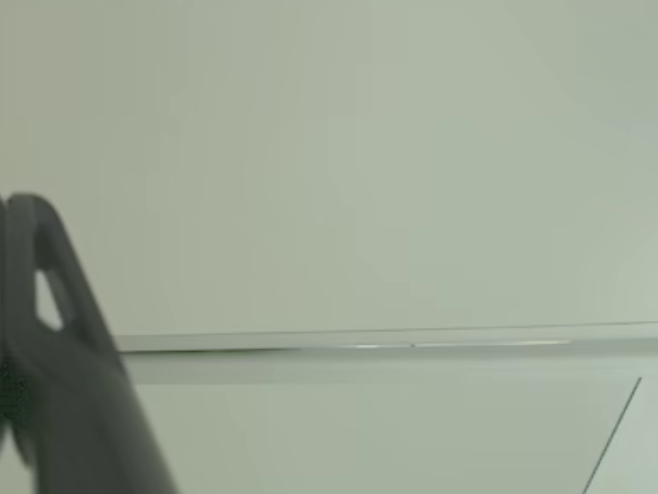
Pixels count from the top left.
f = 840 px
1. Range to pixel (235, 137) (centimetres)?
Around 79.2 cm
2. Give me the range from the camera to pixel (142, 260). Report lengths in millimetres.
Around 859 mm
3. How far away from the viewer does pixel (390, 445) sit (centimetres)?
Around 110.0 cm
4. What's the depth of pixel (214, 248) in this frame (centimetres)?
Around 87.5 cm
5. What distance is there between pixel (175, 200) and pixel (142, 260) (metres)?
Around 0.082 m
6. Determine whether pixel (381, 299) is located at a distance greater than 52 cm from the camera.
Yes
